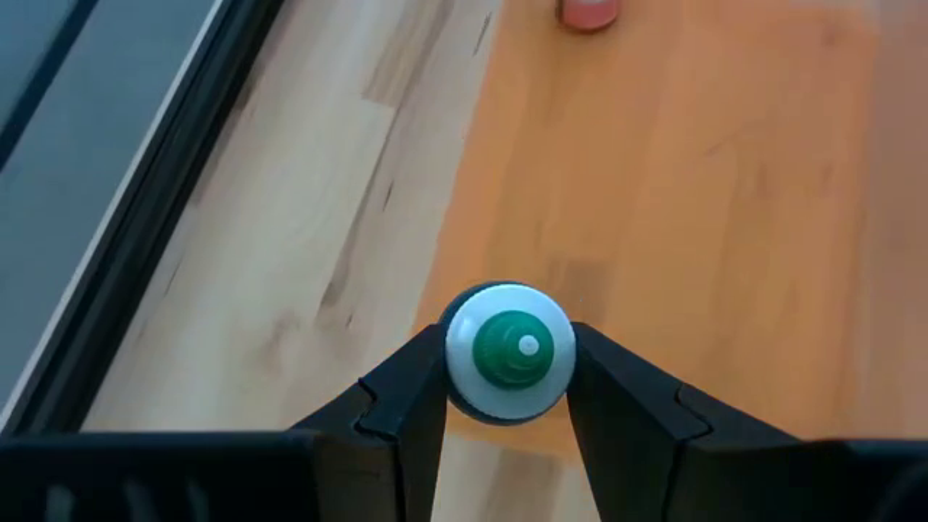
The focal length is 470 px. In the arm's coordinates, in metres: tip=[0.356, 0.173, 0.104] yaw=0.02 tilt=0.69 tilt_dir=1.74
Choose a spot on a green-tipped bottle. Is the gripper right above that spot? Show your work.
Green-tipped bottle: at (508, 353)
Spot straight below the gripper: (510, 348)
Error right in the picture ~ 0.000 m
Error up in the picture ~ -0.005 m
Picture right, in the arm's axes = (cos(yaw), sin(yaw)) = (cos(0.02), sin(0.02)) = (1.000, 0.020)
Picture up, in the arm's axes = (-sin(yaw), cos(yaw)) = (-0.020, 1.000)
Move = error right * picture right + error up * picture up = 0.000 * (1.000, 0.020) + (-0.005) * (-0.020, 1.000) = (0.000, -0.005) m
Target = tip + move = (0.356, 0.173) + (0.000, -0.005) = (0.356, 0.168) m
Distance to move = sqrt(0.000**2 + (-0.005)**2) = 0.005 m
Lined up (within 0.02 m)? 0.005 < 0.02, so yes
